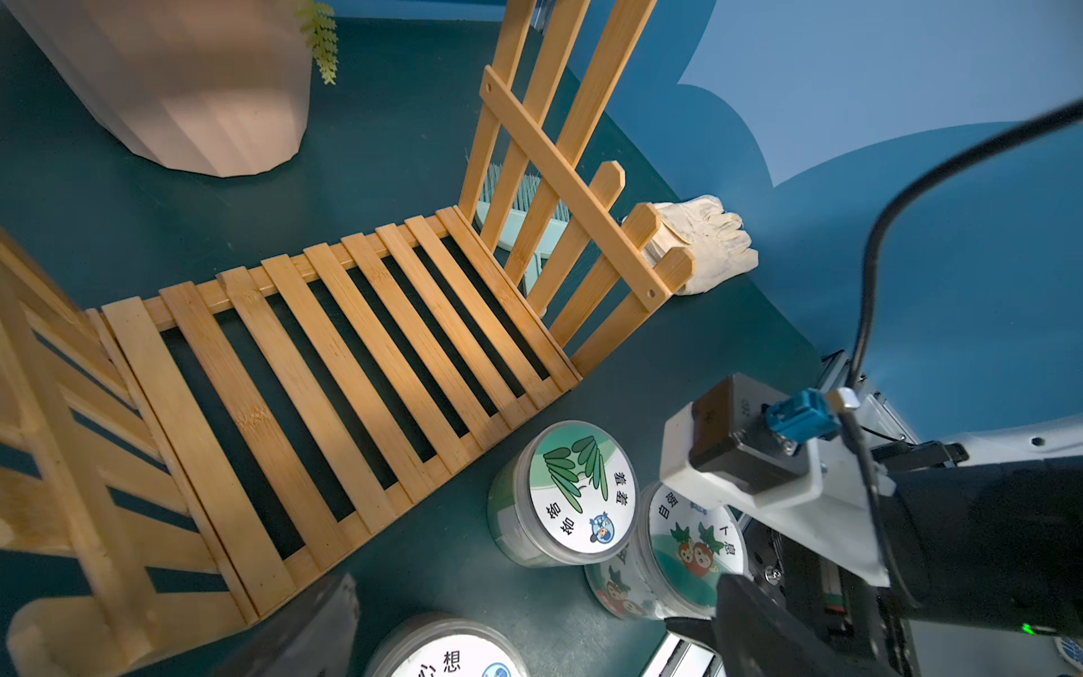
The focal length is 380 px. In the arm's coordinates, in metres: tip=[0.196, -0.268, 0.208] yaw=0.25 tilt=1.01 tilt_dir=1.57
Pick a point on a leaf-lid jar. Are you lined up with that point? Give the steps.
Leaf-lid jar: at (580, 498)
Where the gripper would land if it went straight down: (427, 588)
Gap right in the picture ≈ 0.074 m
Gap up in the picture ≈ 0.045 m
Picture right, in the arm's axes = (cos(yaw), sin(yaw)) = (cos(0.25), sin(0.25)) = (0.969, 0.247)
Picture up, in the arm's axes = (-sin(yaw), cos(yaw)) = (-0.247, 0.969)
Move = gap right · picture right + gap up · picture up = 0.074 · (0.969, 0.247) + 0.045 · (-0.247, 0.969) = (0.061, 0.062) m
New position = tip + move = (0.196, -0.268) + (0.061, 0.062) = (0.257, -0.206) m
Distance to move = √(0.061² + 0.062²) = 0.087 m
Lined up (within 0.02 m)? 0.087 ≥ 0.02, so no
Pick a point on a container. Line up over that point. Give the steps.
Container: at (694, 548)
Where the gripper would land if it went straight down: (427, 588)
Gap right in the picture ≈ 0.149 m
Gap up in the picture ≈ 0.021 m
Picture right, in the arm's axes = (cos(yaw), sin(yaw)) = (cos(0.25), sin(0.25)) = (0.969, 0.247)
Picture up, in the arm's axes = (-sin(yaw), cos(yaw)) = (-0.247, 0.969)
Move = gap right · picture right + gap up · picture up = 0.149 · (0.969, 0.247) + 0.021 · (-0.247, 0.969) = (0.139, 0.057) m
New position = tip + move = (0.196, -0.268) + (0.139, 0.057) = (0.335, -0.211) m
Distance to move = √(0.139² + 0.057²) = 0.150 m
Lined up before moving (within 0.02 m)? 0.150 ≥ 0.02, so no
